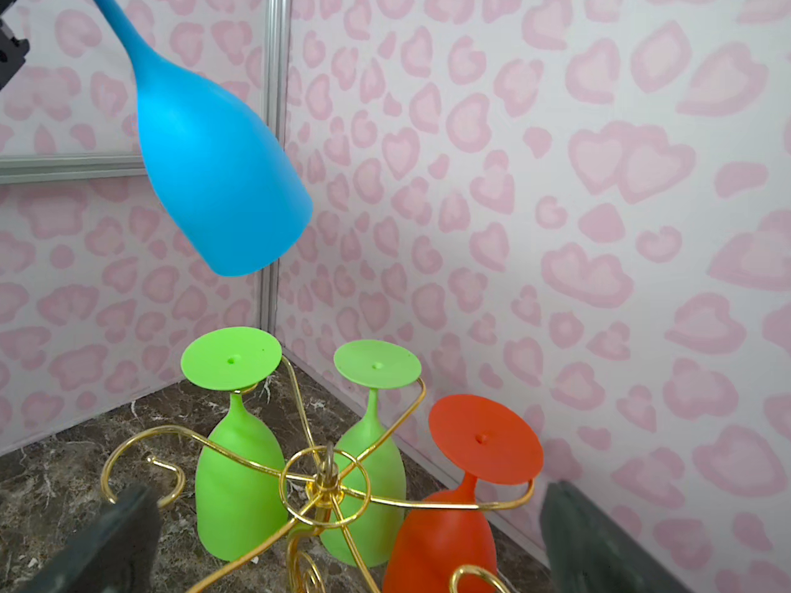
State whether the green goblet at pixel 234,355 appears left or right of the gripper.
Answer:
I'd say left.
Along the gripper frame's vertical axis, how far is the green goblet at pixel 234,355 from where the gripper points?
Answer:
You'd move 120 millimeters down.
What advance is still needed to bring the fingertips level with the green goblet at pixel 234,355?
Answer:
207 millimeters along the approach axis.
